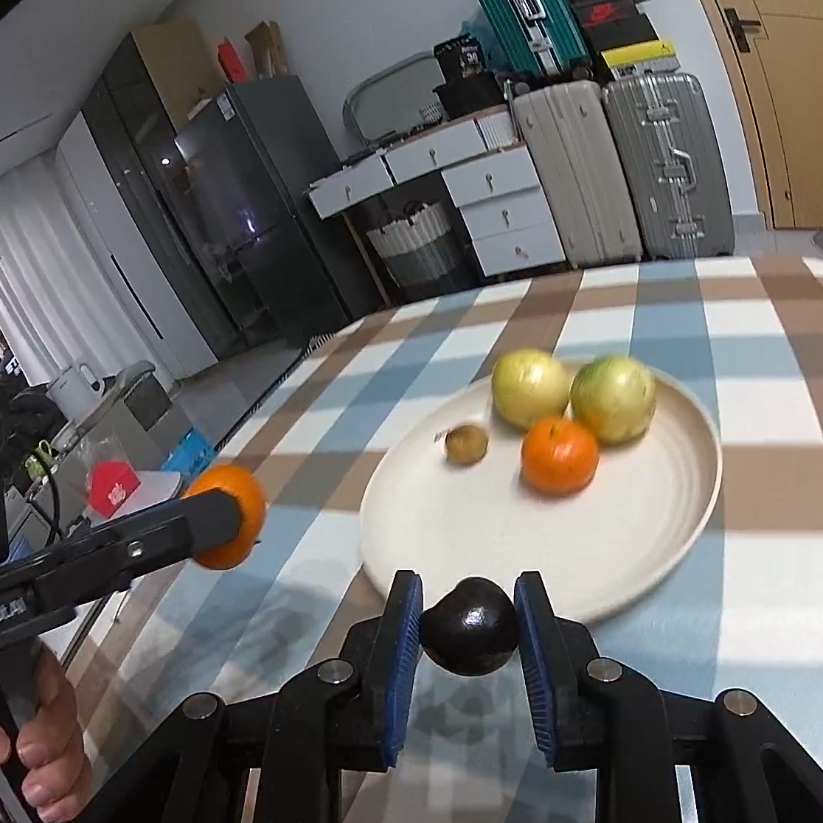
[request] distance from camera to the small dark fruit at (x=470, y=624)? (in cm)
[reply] I'd say 10.9 centimeters.
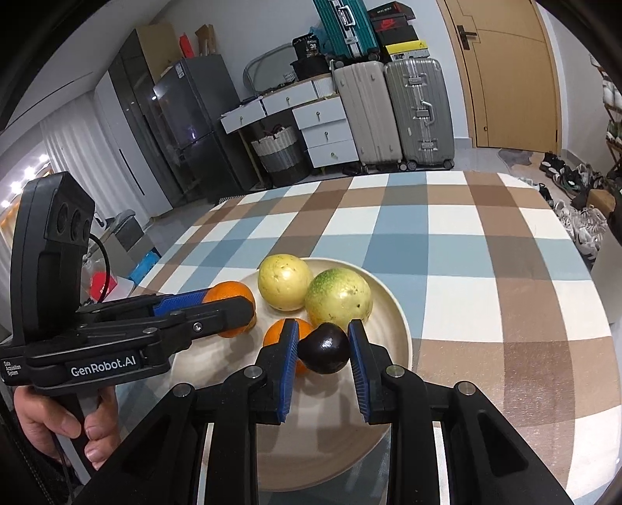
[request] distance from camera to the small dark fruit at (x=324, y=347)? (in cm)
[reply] I'd say 10.8 centimeters.
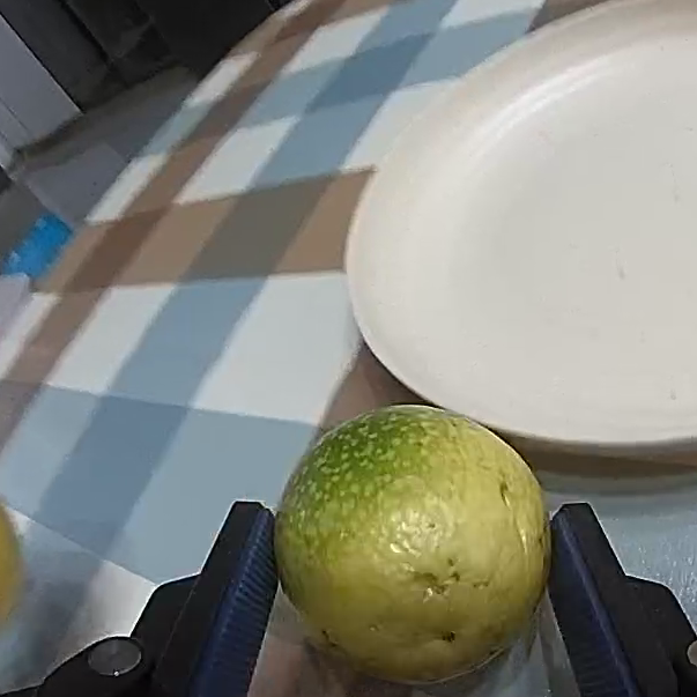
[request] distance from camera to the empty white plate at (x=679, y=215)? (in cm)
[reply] I'd say 19.5 centimeters.
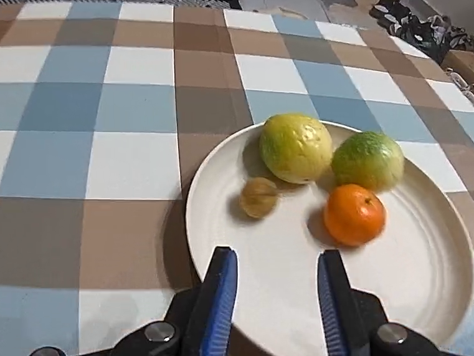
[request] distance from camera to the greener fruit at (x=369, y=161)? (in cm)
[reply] I'd say 26.0 centimeters.
